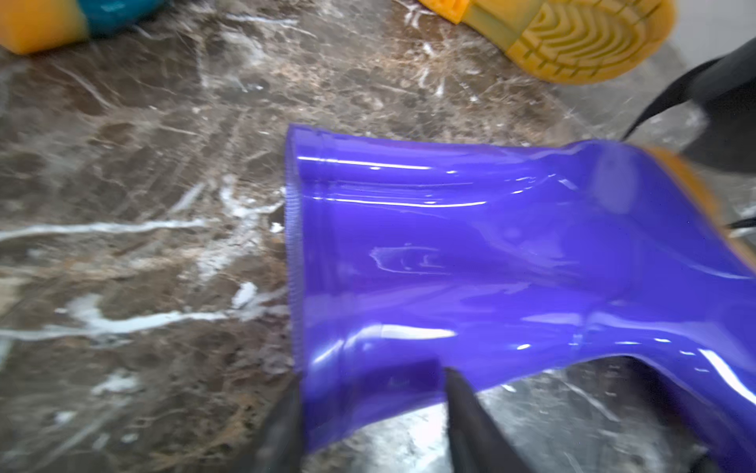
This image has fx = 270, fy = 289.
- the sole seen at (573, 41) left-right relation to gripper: right
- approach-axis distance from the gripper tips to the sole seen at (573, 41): 22.9cm
